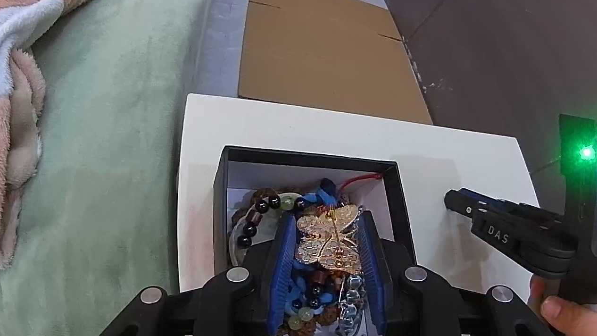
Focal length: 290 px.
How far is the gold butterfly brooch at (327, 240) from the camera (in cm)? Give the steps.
True size ≈ 2.8 cm
Endpoints: (326, 210), (328, 269)
Size in the image = √((328 - 326)² + (269 - 210)²) = 59 px
Depth = focal length · true size / size in the image = 290 · 2.8 / 59 = 13.8 cm
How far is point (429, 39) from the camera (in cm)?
107.7
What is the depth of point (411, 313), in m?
0.064
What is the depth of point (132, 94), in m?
0.187
